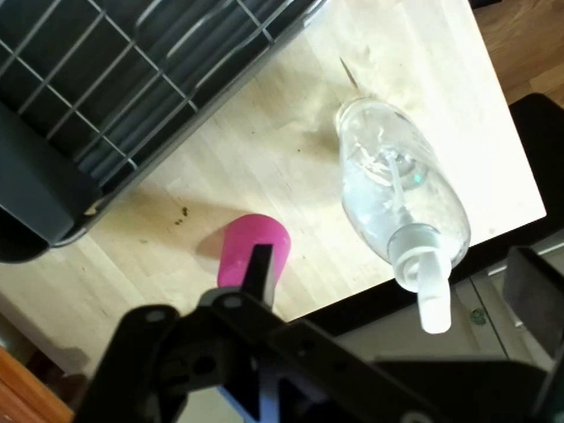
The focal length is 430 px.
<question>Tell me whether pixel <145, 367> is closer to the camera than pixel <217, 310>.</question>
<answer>Yes.</answer>
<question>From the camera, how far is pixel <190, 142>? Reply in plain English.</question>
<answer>Looks like 45.3 cm.</answer>
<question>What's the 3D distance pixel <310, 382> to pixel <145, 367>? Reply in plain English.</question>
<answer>Estimated: 3.5 cm.</answer>
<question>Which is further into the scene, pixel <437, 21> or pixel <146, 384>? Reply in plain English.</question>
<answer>Pixel <437, 21> is the more distant one.</answer>
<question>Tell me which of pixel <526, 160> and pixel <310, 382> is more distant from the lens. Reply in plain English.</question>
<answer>Pixel <526, 160> lies farther out.</answer>
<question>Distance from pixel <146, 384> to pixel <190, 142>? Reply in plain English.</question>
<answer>About 38.7 cm, straight-line.</answer>
